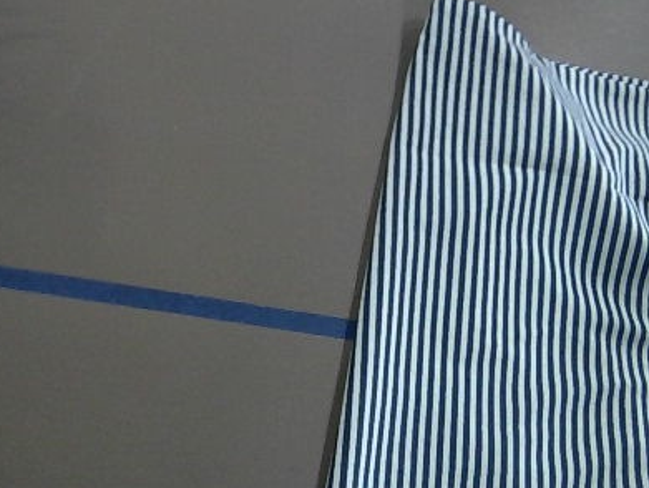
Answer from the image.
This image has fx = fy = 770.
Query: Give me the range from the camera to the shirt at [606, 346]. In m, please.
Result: 0.402
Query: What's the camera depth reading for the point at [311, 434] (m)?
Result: 0.361
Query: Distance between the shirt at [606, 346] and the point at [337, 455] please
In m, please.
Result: 0.152
